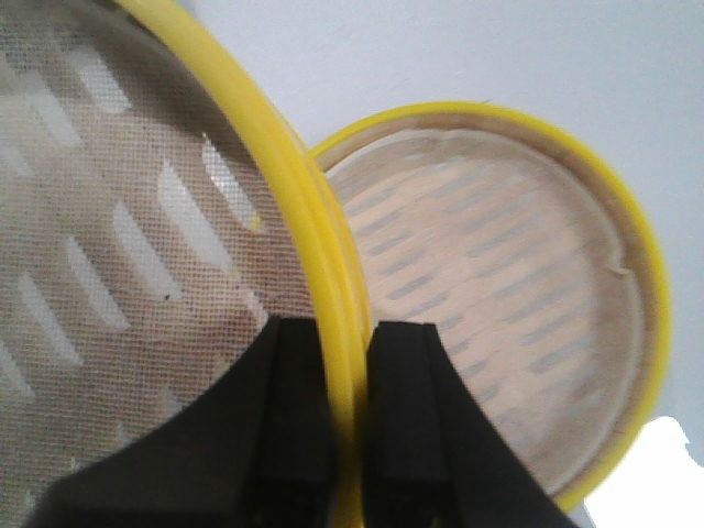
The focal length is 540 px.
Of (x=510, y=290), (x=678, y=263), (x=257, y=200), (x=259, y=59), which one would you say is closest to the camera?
(x=257, y=200)

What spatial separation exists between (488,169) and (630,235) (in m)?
0.080

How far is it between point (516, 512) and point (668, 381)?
0.954ft

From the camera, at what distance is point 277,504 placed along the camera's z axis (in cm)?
7.3

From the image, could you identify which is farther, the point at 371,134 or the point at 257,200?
the point at 371,134

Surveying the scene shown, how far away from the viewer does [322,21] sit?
378mm

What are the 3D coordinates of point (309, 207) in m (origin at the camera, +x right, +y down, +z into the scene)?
(-0.007, -0.006, 0.093)

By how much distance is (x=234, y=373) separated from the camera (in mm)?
90

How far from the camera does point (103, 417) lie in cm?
15.0

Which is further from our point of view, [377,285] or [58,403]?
[377,285]

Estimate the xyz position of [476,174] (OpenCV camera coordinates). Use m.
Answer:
(0.071, -0.037, 0.308)

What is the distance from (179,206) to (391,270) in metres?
0.168

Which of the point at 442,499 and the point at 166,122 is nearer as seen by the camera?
the point at 442,499

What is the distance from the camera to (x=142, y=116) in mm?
146

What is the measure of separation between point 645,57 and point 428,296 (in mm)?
223

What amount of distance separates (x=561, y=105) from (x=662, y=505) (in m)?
0.240

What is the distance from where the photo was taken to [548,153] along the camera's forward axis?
29.9 centimetres

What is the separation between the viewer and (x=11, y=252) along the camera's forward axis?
0.154 metres

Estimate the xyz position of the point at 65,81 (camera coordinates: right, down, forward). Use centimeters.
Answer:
(-7.8, -4.3, 14.7)

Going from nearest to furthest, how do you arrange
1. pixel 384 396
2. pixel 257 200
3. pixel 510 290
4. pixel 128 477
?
1. pixel 128 477
2. pixel 384 396
3. pixel 257 200
4. pixel 510 290

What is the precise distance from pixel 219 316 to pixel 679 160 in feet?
1.037

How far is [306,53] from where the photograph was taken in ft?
1.220

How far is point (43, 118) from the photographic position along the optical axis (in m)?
0.151
